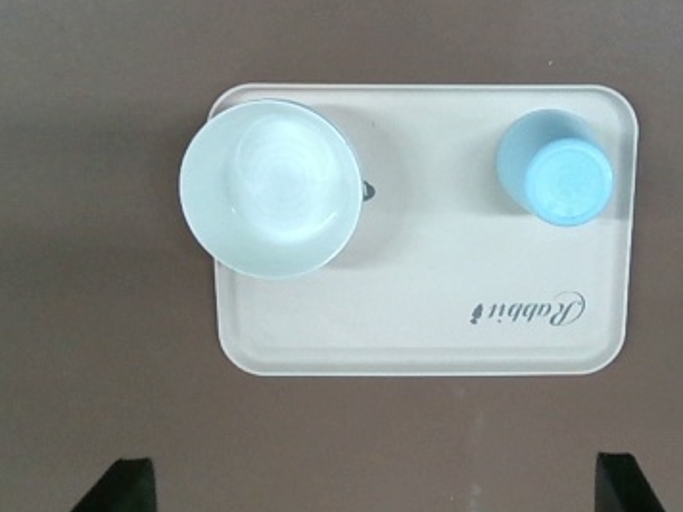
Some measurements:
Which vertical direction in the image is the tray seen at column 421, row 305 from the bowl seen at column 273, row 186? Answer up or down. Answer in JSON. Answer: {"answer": "down"}
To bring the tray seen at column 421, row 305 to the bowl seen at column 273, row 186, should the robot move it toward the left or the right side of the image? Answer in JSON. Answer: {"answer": "left"}
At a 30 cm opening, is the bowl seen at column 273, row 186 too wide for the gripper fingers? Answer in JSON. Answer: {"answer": false}
